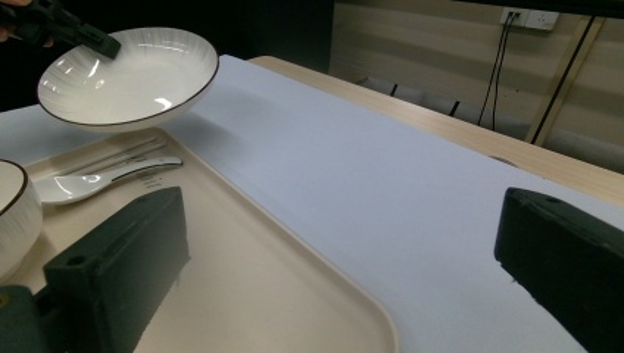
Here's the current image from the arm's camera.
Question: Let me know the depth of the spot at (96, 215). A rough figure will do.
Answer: 0.28 m

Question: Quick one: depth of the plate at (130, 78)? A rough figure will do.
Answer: 0.38 m

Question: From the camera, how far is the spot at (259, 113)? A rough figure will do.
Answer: 0.44 m

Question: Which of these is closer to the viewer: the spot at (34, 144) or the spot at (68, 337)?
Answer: the spot at (68, 337)

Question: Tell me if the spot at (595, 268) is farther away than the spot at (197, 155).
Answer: nope

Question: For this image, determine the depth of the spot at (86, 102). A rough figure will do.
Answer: 0.35 m

